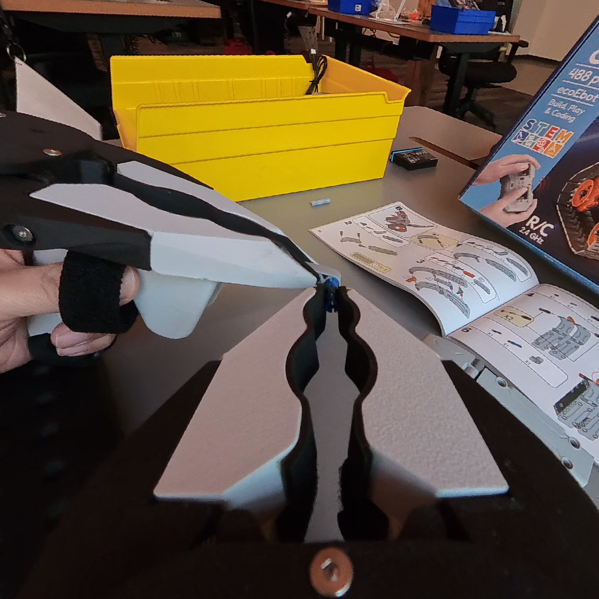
Q1. Along the viewing direction, how far away is pixel column 380, row 348?
A1. It's 96 mm away.

Q2. Figure out the depth difference between pixel column 20, row 367 and the closer pixel column 550, row 476
A2. I'd say 155 mm.

Q3. What's the as-the-crow-flies distance from pixel column 129, row 387 to pixel column 550, row 476?
A3. It comes to 223 mm.

Q4. How far is pixel column 197, row 114 from where the picture was taken?
A4. About 339 mm from the camera.

Q5. Would you say pixel column 155, row 434 is behind pixel column 129, row 387, depth-wise, from the camera's view?
A5. no

Q6. Distance of pixel column 255, row 415 from the lens?
A6. Close to 79 mm.

